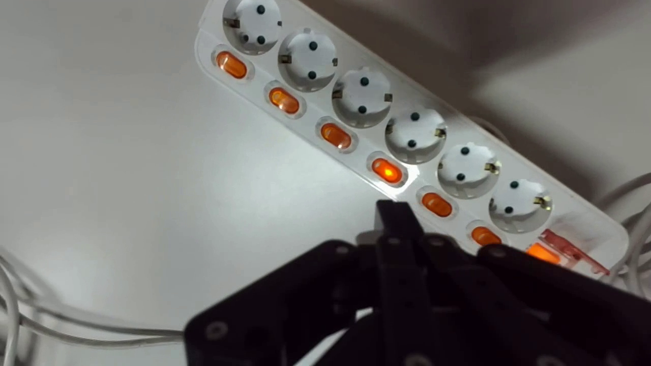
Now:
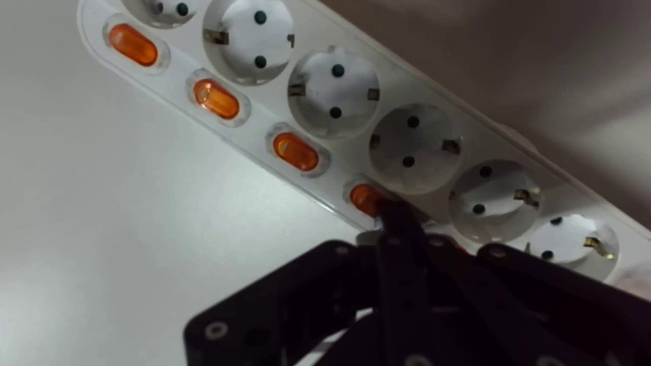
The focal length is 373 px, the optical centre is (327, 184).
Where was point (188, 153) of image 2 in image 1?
[256, 137]
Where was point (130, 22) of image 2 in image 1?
[230, 50]
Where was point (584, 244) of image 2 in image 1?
[533, 202]
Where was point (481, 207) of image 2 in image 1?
[462, 176]
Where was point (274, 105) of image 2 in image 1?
[322, 104]
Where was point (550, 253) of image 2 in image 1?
[511, 208]
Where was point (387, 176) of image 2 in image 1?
[397, 153]
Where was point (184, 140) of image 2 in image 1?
[253, 127]
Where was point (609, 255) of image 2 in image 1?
[548, 207]
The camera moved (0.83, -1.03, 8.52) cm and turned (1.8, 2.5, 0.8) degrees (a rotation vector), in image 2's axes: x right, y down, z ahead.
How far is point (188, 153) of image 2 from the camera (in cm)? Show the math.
In image 1: (256, 137)
Lens distortion: small
Without the rotation = (256, 137) rotated by (-1.8, -2.5, -0.8) degrees = (239, 150)
Disparity in x = 239 − 188 = 51 px
Pixels from centre = 239 − 327 = -88 px
Depth = (focal length × move right − pixels from centre × move ahead) ÷ disparity = (373 × 0.83 − (-88) × 8.52) ÷ 51 = (309.59 − (-749.76)) ÷ 51 = 1059.35 ÷ 51 = 20.8 cm
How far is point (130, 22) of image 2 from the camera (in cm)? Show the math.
In image 1: (230, 50)
Lens distortion: small
Without the rotation = (230, 50) rotated by (-1.8, -2.5, -0.8) degrees = (212, 63)
Disparity in x = 212 − 130 = 82 px
Pixels from centre = 212 − 327 = -115 px
Depth = (focal length × move right − pixels from centre × move ahead) ÷ disparity = (373 × 0.83 − (-115) × 8.52) ÷ 82 = (309.59 − (-979.8)) ÷ 82 = 1289.39 ÷ 82 = 15.7 cm
